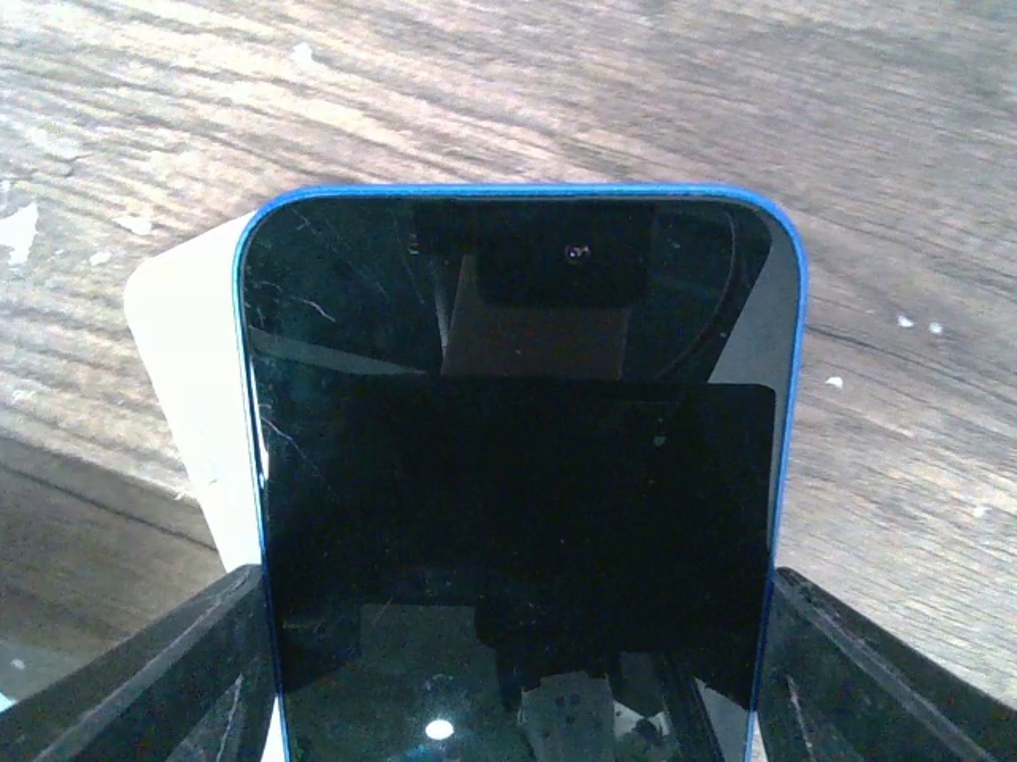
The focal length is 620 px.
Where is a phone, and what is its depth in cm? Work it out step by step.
Pixel: (520, 389)
Edges: (258, 473), (782, 473)
Size in pixels = 782 - 258 = 524 px
Real size ≈ 7.0 cm
Distance = focal length * real size / size in pixels = 620 * 7.0 / 524 = 8.3 cm
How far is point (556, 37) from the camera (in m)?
0.178
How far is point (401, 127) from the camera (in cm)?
18.5
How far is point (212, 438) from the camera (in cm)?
19.2
